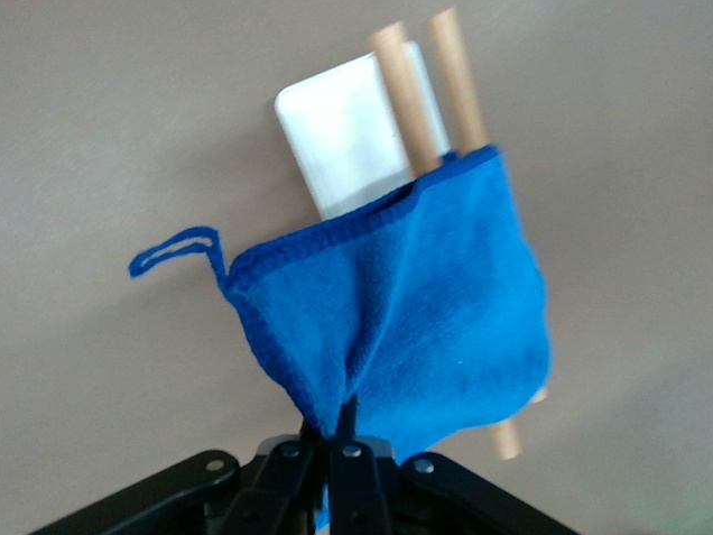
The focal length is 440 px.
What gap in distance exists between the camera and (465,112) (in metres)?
0.329

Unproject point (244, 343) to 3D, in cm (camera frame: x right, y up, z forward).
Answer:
(-8.4, -5.8, 32.8)

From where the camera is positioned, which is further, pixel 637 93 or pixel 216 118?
pixel 637 93

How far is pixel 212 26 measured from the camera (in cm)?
27.4

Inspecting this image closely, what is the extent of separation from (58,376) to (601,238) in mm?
449

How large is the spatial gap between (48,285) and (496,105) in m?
0.343

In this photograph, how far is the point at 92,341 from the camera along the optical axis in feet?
0.982

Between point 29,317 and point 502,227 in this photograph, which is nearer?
point 502,227

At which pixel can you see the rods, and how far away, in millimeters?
(459, 82), 322 millimeters

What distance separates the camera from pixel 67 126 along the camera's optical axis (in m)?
0.267

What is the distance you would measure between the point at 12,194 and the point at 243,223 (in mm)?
139

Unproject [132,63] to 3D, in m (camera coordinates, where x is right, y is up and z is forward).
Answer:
(-0.138, 0.126, 0.268)

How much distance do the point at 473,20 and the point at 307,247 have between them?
254 millimetres

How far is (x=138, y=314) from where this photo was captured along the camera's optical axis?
30.3 centimetres

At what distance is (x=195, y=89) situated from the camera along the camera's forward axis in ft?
0.918

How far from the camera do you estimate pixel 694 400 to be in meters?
0.474

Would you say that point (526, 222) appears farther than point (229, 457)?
Yes

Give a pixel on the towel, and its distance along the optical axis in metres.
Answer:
[411,313], 0.208 metres

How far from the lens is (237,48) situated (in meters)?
0.281
